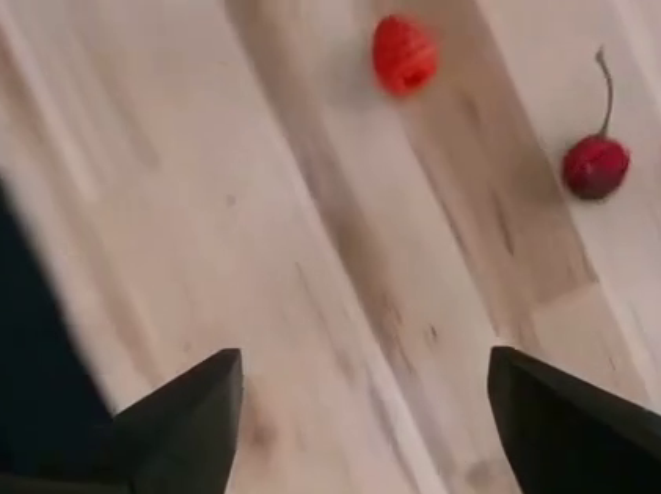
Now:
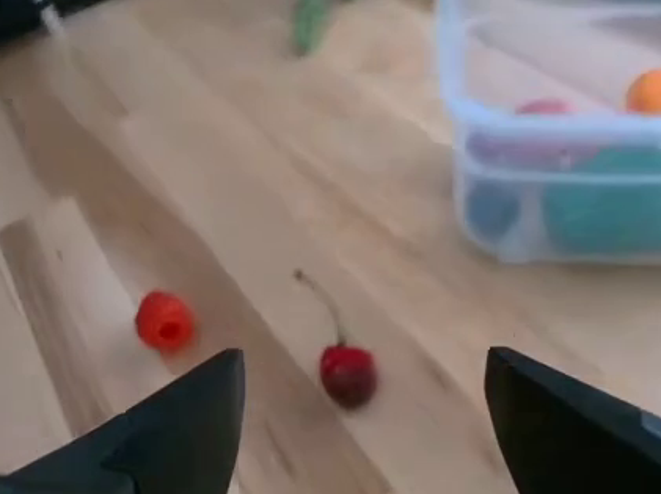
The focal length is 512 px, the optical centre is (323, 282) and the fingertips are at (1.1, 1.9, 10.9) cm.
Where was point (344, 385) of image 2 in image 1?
[588, 181]
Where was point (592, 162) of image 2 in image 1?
out of view
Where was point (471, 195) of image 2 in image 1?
out of view
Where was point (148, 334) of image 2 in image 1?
[386, 72]
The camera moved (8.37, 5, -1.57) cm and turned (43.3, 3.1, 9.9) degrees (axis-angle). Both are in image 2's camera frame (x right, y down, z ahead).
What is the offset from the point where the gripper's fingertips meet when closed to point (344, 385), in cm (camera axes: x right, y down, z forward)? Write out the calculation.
Same point in image 1: (588, 181)
Lens distortion: small
Without the rotation = (588, 181) rotated by (-43.3, -3.1, -9.9) degrees = (595, 547)
Parallax in x = 595 - 344 = 251 px
Pixels from centre = 595 - 323 = 272 px
Depth = (focal length × move right - pixels from centre × move ahead) / parallax = (512 × 8.37 - 272 × (-1.57)) / 251 = (4285.44 - (-427.04)) / 251 = 4712.48 / 251 = 18.8 cm
Right of the camera = (x - centre x) × depth / focal length = (344 - 323) × 18.8 / 512 = 0.8 cm
Down from the camera = (y - centre y) × depth / focal length = (385 - 282) × 18.8 / 512 = 3.8 cm
From the fingertips = (right, down, depth) - fingertips = (0.8, 3.8, 18.8) - (1.1, 1.9, 10.9) = (-0.3, 1.9, 7.9) cm
Between the fingers? no
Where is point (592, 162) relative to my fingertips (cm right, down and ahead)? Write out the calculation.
Same point in image 1: out of view, so can't triangulate
Estimated depth ≈ 15.9 cm
Right of the camera = (x - centre x) × depth / focal length = (592 - 323) × 15.9 / 512 = 8.4 cm
Down from the camera = (y - centre y) × depth / focal length = (162 - 282) × 15.9 / 512 = -3.7 cm
From the fingertips = (right, down, depth) - fingertips = (8.4, -3.7, 15.9) - (1.1, 1.9, 10.9) = (7.3, -5.6, 5.0) cm
Between the fingers? no
